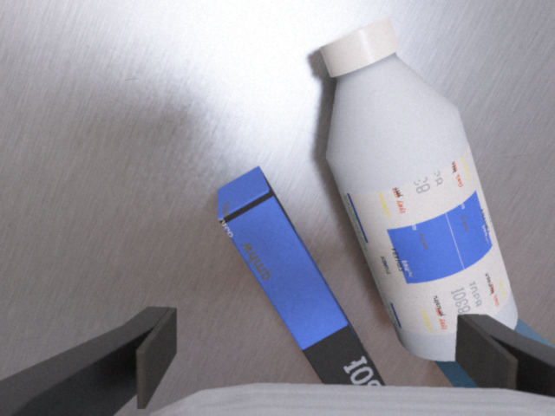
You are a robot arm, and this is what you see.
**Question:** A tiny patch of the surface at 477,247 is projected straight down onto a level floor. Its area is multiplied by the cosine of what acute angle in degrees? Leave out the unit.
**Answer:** 23

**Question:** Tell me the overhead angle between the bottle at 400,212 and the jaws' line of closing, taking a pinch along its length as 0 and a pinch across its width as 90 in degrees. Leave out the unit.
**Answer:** 66

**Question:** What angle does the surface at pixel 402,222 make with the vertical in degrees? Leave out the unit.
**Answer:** 60

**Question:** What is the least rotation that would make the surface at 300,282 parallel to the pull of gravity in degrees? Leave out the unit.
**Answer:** 90

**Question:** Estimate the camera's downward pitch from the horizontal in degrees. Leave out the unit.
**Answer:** 73

